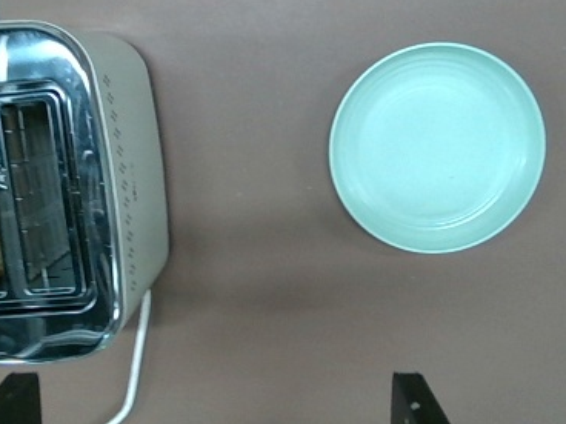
If the toaster were moved farther out on its current side of the gripper, which way would it go in the image, right or left?
left
Which side of the image, left or right, is farther from the toaster?
right
